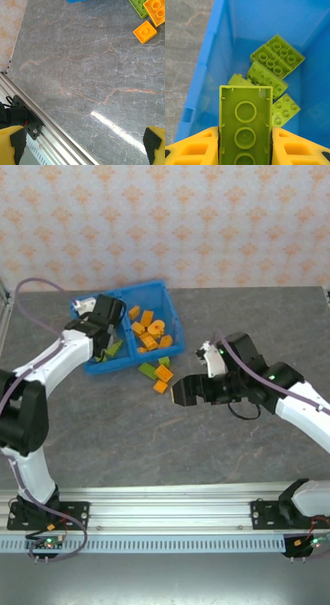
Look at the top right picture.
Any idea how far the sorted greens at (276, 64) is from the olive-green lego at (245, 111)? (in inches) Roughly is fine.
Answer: 6 inches.
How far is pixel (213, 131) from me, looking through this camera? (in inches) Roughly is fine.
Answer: 3 inches.
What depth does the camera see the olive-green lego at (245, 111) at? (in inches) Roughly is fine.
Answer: 4 inches.
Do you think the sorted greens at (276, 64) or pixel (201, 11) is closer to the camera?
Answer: The sorted greens at (276, 64).
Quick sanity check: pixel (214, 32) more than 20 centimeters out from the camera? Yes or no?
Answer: No.
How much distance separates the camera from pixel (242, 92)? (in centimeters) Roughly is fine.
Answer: 9 centimeters.
